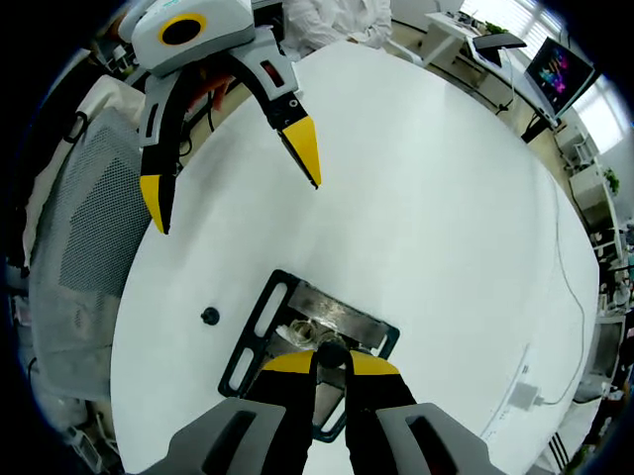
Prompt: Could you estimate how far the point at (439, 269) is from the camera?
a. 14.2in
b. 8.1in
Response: b.

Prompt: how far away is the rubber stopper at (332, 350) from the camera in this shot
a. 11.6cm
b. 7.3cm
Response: a.

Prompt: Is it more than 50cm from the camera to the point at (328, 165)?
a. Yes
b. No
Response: b.

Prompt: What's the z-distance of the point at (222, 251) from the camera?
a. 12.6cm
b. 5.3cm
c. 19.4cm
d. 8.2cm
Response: c.

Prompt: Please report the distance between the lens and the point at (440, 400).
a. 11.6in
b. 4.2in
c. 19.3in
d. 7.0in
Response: d.

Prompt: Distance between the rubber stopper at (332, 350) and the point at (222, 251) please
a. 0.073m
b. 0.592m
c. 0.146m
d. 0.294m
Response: c.

